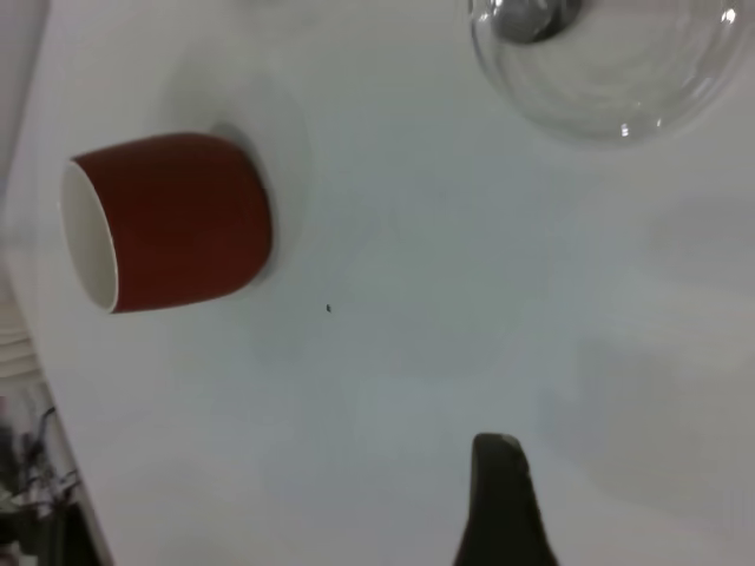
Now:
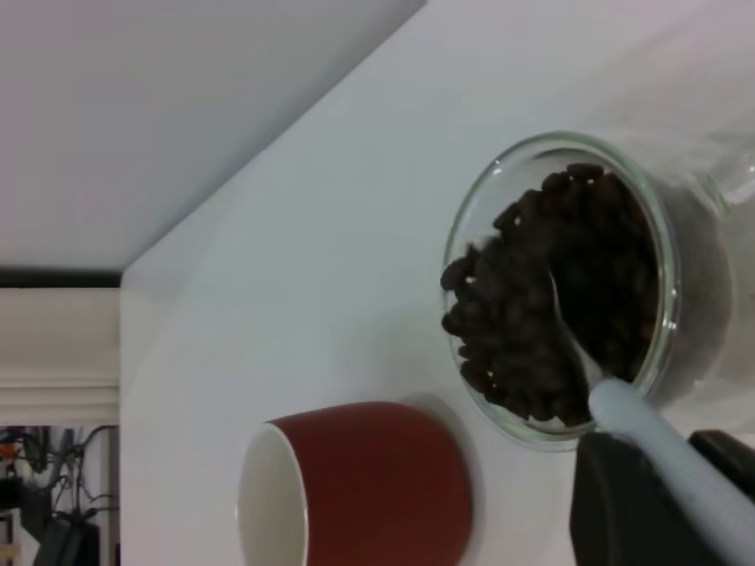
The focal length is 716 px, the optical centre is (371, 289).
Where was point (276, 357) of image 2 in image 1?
hidden
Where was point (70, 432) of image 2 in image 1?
[26, 436]
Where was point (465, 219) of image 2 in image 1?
out of view
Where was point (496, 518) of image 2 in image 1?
[281, 184]
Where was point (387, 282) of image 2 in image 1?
[161, 57]
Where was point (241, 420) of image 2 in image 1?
hidden
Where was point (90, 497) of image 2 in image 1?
[61, 479]
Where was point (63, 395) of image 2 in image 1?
out of view
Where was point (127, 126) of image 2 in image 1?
out of view
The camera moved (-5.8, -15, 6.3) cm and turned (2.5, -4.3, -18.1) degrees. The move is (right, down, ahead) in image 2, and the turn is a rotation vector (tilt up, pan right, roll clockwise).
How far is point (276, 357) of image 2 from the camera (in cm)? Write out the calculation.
Same point in image 1: hidden, so can't triangulate
Depth by eye ≈ 52.1 cm
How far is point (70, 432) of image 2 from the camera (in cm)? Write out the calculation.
Same point in image 1: (26, 436)
Lens distortion: small
Without the rotation = (26, 436) rotated by (-2.5, 4.3, 18.1) degrees = (55, 359)
Shift in y = 359 - 432 = -73 px
Pixels from centre = 359 - 289 = 70 px
Depth = (focal length × move down - pixels from centre × move ahead) / shift = (716 × (-15) - 70 × 6.3) / (-73) = (-10740 - 441) / (-73) = -11181 / (-73) = 153.2 cm
